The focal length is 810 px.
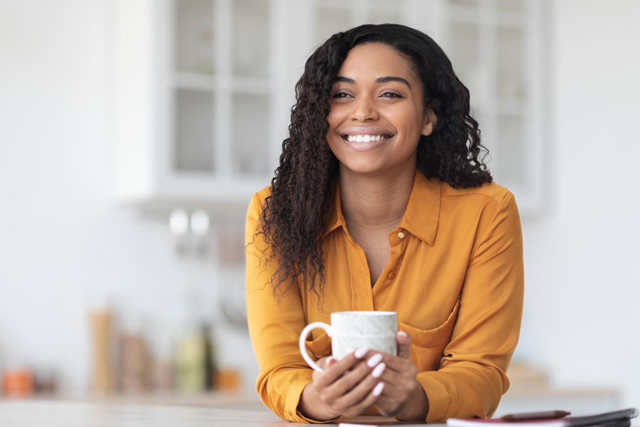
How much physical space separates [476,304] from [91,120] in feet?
7.42

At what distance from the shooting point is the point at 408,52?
1598 millimetres

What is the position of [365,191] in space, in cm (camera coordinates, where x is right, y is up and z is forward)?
(9, 4, 164)

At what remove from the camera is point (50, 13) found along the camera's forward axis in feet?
10.7

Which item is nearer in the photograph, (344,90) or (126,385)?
(344,90)

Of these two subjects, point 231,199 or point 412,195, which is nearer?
point 412,195

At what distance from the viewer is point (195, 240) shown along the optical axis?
11.2 feet

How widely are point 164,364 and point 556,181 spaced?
1953mm

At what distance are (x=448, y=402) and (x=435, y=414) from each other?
0.03 m

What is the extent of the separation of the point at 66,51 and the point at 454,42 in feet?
5.46

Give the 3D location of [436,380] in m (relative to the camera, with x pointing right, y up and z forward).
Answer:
(0.19, -0.27, 1.29)

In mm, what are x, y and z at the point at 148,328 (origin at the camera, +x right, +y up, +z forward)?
(-710, -474, 3337)

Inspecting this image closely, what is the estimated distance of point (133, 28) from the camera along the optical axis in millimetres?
3154

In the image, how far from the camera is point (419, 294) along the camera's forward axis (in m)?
1.51

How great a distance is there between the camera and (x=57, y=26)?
3.27 metres

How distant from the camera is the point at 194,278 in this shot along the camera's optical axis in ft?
11.2

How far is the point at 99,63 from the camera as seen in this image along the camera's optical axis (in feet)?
10.9

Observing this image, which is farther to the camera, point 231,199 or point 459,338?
point 231,199

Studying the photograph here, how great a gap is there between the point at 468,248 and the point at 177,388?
1984 millimetres

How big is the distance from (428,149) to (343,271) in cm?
33

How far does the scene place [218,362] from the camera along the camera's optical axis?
133 inches
